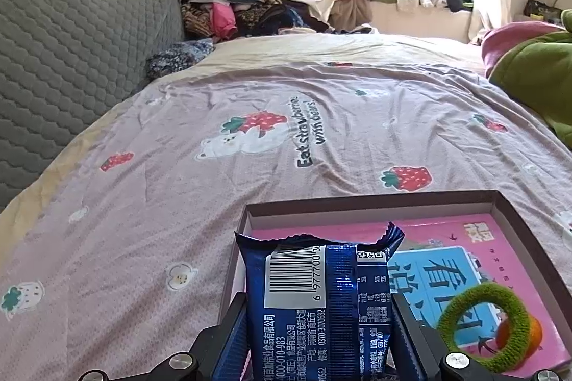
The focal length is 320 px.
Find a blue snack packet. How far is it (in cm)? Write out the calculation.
Location: (320, 307)
Edges: (248, 311), (391, 309)
Apparent size = sqrt((391 - 248)^2 + (311 - 309)^2) = 143 px
True size: about 5.0 cm
Depth = focal length * true size / apparent size = 320 * 5.0 / 143 = 11.2 cm
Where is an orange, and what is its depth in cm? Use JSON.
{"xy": [536, 332], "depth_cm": 19.2}
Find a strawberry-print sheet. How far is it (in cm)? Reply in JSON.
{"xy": [116, 279], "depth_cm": 28.2}
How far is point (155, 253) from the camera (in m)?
0.311
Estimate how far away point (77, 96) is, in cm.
64.4
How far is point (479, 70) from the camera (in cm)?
86.5
